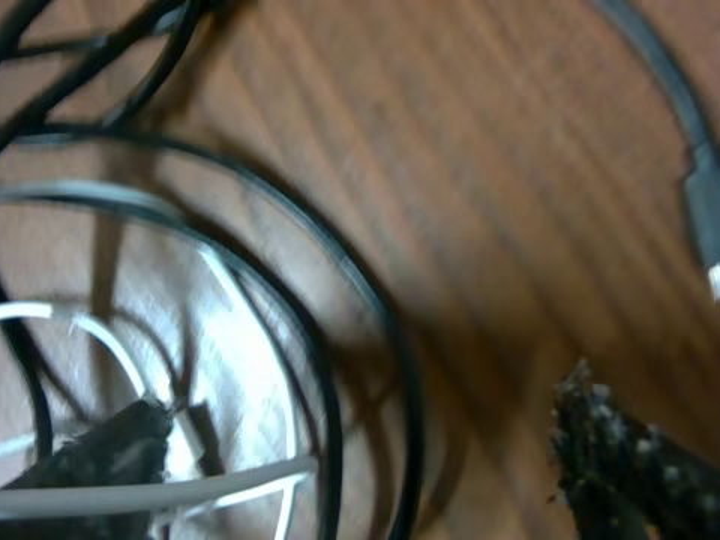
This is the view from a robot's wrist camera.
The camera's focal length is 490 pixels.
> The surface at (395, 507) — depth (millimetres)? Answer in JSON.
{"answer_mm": 125}
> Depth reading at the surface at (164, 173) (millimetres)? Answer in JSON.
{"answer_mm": 136}
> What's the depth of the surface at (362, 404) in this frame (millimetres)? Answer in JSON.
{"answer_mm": 126}
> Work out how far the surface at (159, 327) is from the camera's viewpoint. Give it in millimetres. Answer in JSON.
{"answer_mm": 138}
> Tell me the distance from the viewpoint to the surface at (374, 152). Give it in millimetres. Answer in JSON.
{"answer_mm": 123}
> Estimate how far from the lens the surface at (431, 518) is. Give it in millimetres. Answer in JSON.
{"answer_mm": 123}
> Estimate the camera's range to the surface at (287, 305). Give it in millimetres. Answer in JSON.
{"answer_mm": 128}
